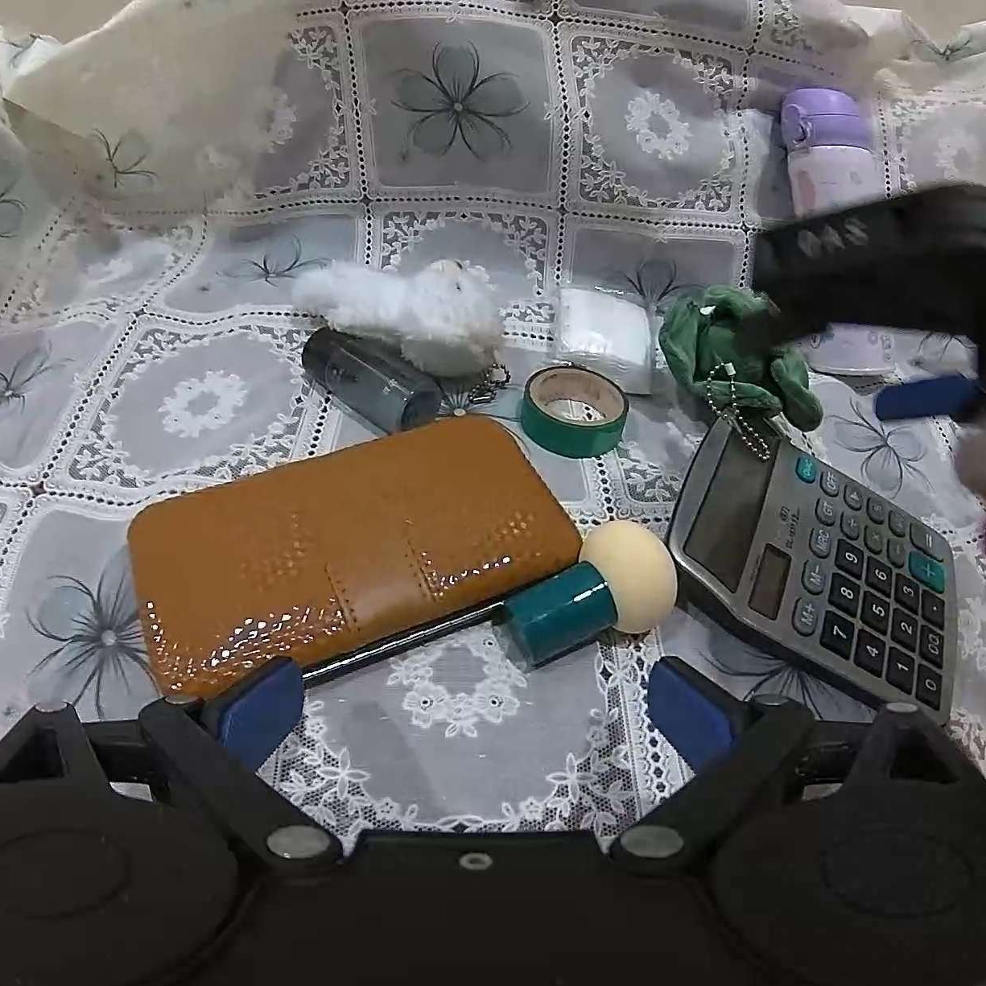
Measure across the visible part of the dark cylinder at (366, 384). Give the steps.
True size ≈ 3.3 cm
Edge pixels: (350, 407), (394, 347)
Size in the image = √((394 - 350)² + (407 - 347)²) = 74 px
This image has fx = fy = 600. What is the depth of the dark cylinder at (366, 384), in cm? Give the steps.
Distance from the camera = focal length · true size / size in the image = 600 · 3.3 / 74 = 26.8 cm
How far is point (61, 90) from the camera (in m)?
0.225
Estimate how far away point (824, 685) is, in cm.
18.3
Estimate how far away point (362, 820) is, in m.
0.147
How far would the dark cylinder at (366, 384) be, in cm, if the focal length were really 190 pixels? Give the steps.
Distance from the camera = focal length · true size / size in the image = 190 · 3.3 / 74 = 8.5 cm
